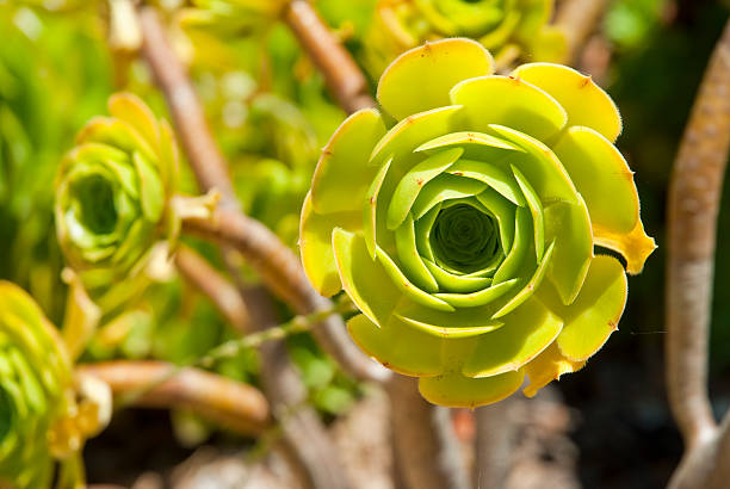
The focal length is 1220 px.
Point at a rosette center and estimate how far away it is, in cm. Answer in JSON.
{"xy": [465, 239], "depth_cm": 49.4}
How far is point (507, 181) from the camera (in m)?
0.475
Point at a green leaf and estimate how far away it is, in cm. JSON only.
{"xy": [431, 75], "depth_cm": 49.5}
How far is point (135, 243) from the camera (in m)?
0.609
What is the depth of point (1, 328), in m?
0.686
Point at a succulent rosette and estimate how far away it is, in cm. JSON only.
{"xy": [476, 224], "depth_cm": 49.2}
